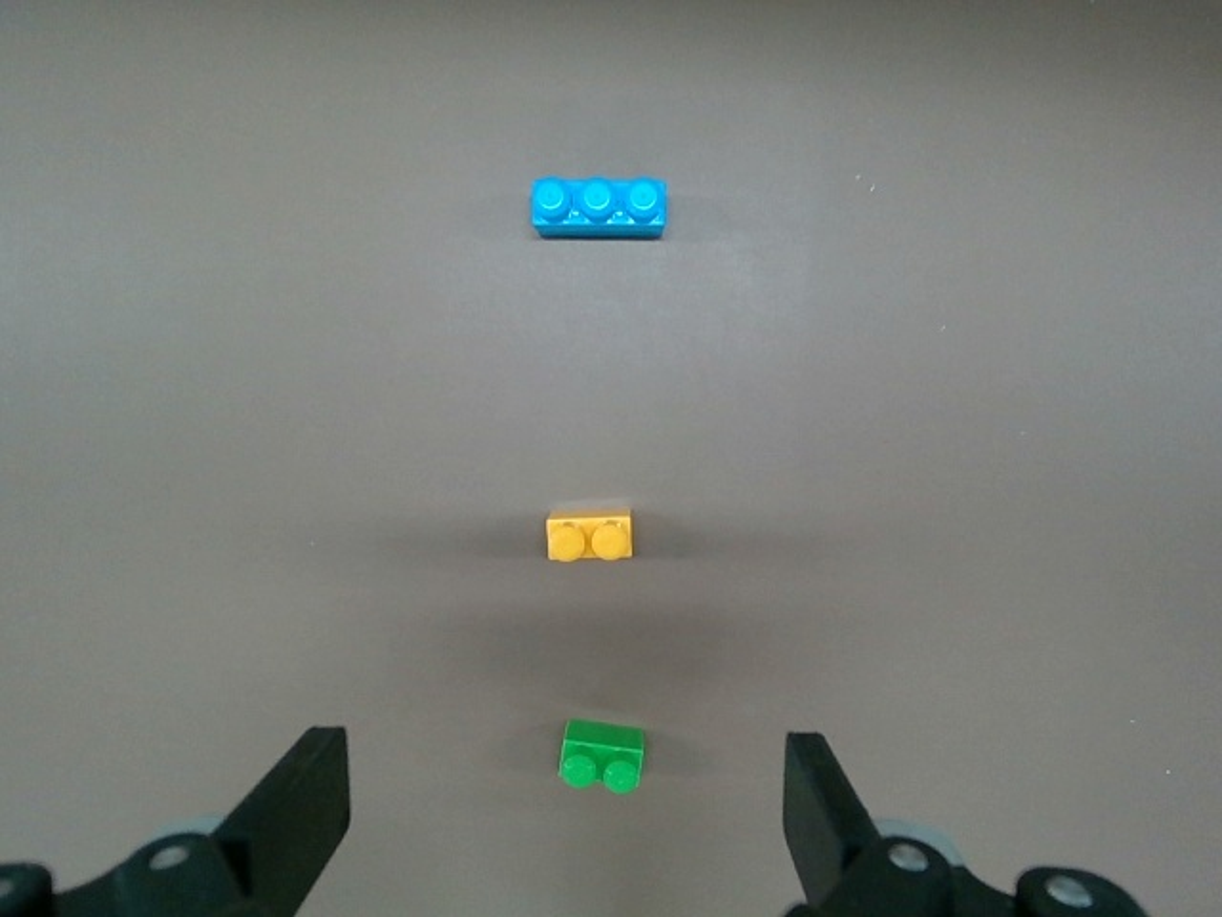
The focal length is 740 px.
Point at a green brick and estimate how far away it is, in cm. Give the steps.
Position in the image: (600, 753)
Edge pixels: (563, 751), (642, 762)
Size in the image = sqrt((642 - 563)^2 + (762 - 751)^2) = 80 px
Actual size: about 6.1 cm
Depth = focal length * actual size / size in the image = 740 * 6.1 / 80 = 56.4 cm
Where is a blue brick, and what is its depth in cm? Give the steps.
Position in the image: (569, 209)
Edge pixels: (531, 208), (665, 208)
Size in the image = 665 - 531 = 134 px
Actual size: about 9.2 cm
Depth = focal length * actual size / size in the image = 740 * 9.2 / 134 = 50.8 cm
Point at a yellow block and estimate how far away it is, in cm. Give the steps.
Position in the image: (587, 533)
Edge pixels: (547, 534), (631, 534)
Size in the image = 631 - 547 = 84 px
Actual size: about 6.1 cm
Depth = focal length * actual size / size in the image = 740 * 6.1 / 84 = 53.7 cm
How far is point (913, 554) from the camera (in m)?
0.585
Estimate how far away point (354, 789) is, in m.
0.608
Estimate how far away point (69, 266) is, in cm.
55.8
